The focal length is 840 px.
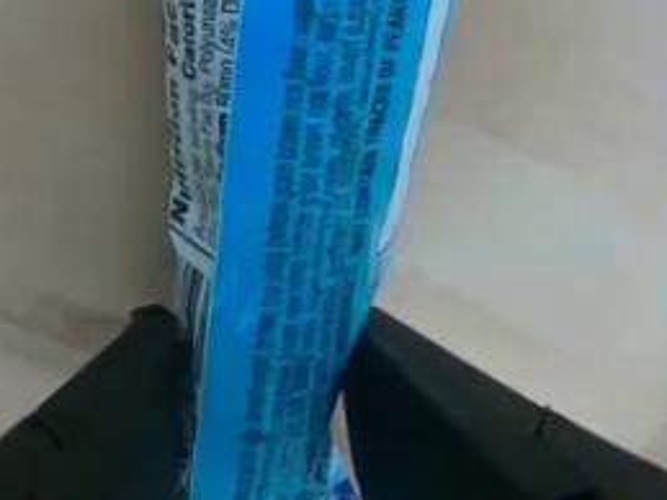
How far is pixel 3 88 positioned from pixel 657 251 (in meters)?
0.09

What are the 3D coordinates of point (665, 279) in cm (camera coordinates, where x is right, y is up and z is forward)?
(4.7, -0.4, 13.0)

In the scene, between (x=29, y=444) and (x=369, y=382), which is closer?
(x=29, y=444)

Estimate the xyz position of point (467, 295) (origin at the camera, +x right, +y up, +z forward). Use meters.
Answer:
(0.018, -0.006, 0.124)

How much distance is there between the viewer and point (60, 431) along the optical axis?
0.07m

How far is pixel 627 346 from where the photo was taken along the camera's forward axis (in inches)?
5.28

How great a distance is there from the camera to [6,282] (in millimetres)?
107

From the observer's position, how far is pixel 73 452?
0.07 meters

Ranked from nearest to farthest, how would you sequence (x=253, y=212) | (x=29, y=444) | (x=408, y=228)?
(x=29, y=444)
(x=253, y=212)
(x=408, y=228)

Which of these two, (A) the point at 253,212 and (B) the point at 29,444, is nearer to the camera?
(B) the point at 29,444

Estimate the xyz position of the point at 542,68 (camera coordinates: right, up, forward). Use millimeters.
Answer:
(26, 23, 110)

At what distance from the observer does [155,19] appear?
0.10 meters

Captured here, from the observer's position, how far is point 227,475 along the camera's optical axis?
0.329 ft

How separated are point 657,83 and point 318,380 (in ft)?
0.19

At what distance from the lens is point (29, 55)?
94mm

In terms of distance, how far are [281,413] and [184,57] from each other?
0.138 ft

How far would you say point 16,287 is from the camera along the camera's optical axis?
0.353 ft

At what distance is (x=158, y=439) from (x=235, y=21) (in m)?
0.04

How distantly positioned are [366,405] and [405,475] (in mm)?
11

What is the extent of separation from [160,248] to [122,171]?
0.01 meters

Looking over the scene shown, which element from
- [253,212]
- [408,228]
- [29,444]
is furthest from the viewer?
[408,228]

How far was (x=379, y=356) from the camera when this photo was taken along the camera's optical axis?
0.310 feet

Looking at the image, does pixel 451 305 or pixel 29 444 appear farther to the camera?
pixel 451 305
